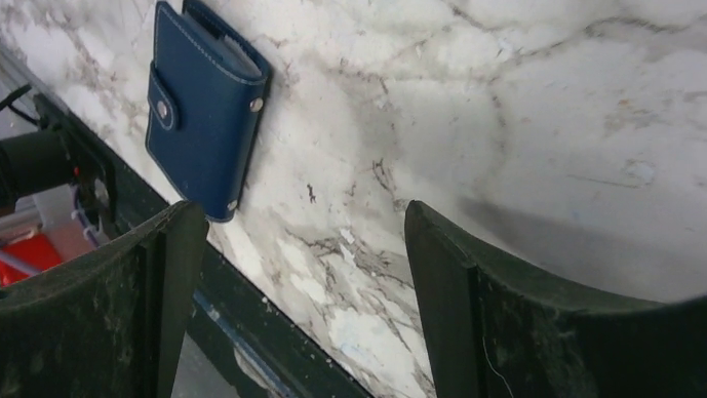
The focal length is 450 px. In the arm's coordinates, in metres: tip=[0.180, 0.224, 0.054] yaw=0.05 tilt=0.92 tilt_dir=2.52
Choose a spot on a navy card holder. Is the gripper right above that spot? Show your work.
Navy card holder: pixel (210, 72)
Going straight down, the gripper lands at: (381, 174)
Error right in the image ≈ -0.080 m
Error up in the image ≈ 0.034 m
Image right, in the arm's axes = (cos(yaw), sin(yaw)) = (cos(0.05), sin(0.05)) = (0.999, 0.050)
Image up, in the arm's axes = (-sin(yaw), cos(yaw)) = (-0.050, 0.999)
Move = error right · image right + error up · image up = -0.080 · (0.999, 0.050) + 0.034 · (-0.050, 0.999) = (-0.082, 0.030) m
Target = tip + move = (0.180, 0.224) + (-0.082, 0.030) = (0.098, 0.254) m
Length of the move = √((-0.082)² + 0.030²) = 0.087 m
Lined up (within 0.02 m)? 0.087 ≥ 0.02, so no
